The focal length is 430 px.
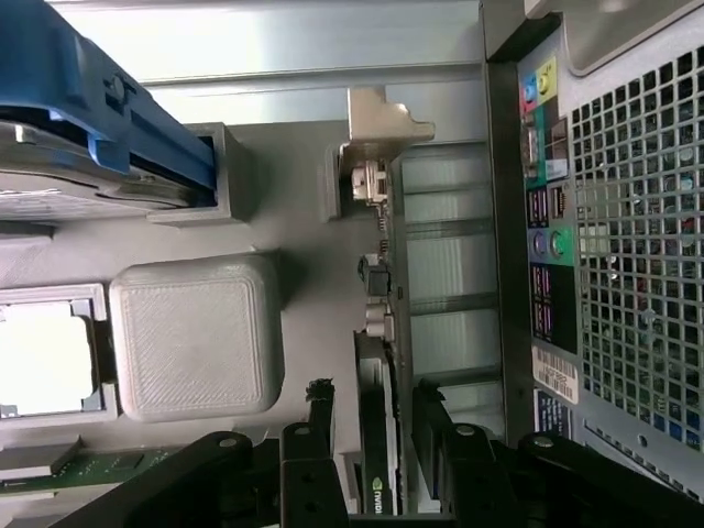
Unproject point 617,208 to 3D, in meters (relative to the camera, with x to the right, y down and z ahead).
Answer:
(0.091, -0.021, 0.146)

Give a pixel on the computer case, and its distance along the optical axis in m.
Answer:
(638, 219), 0.137 m

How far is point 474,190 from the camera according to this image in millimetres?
223

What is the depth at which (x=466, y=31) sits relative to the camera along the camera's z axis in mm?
215

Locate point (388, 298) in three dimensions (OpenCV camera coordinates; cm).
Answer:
(1.3, 1.0, 14.6)

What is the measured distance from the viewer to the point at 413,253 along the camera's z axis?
22.5cm

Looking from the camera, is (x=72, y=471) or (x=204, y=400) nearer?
(x=204, y=400)

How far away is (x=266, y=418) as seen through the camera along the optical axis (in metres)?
0.219

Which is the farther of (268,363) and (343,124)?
(343,124)

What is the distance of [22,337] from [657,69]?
265mm

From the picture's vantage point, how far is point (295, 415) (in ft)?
0.719

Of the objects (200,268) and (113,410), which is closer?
(200,268)

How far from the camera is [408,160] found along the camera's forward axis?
0.222 meters

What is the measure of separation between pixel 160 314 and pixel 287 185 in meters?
0.146

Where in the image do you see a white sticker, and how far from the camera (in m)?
(557, 374), 0.193 m

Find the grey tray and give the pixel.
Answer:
[297,199]

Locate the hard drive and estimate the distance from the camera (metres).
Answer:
(67,187), 0.104 metres

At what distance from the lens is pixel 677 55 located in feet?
0.387

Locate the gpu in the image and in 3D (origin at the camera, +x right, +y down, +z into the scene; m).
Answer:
(376, 440), at (0.009, 0.058, 0.147)

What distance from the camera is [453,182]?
22.2 cm

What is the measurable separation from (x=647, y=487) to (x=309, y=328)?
0.157 m

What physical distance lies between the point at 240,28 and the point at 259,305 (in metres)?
0.186
